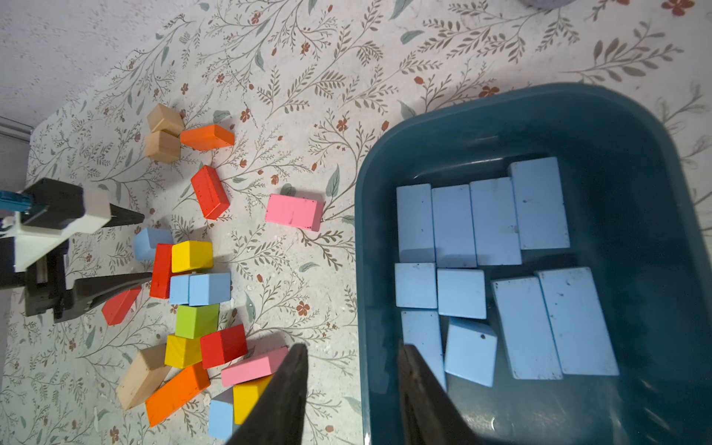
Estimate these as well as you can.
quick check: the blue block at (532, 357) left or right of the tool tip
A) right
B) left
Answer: A
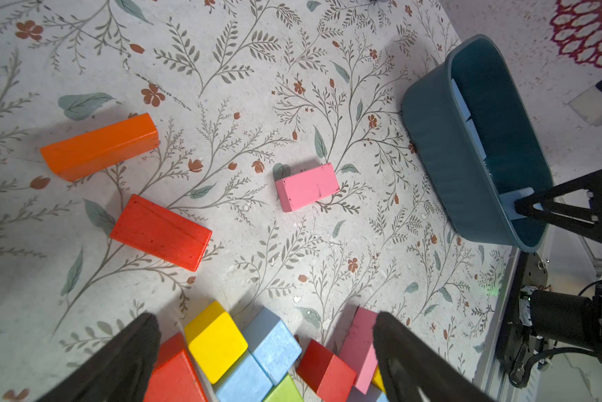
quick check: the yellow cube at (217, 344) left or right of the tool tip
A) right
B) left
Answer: B
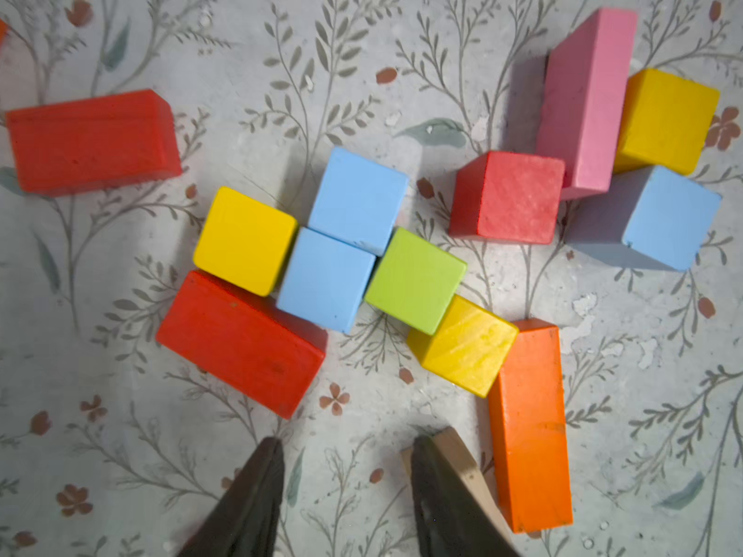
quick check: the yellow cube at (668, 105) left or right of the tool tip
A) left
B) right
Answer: B
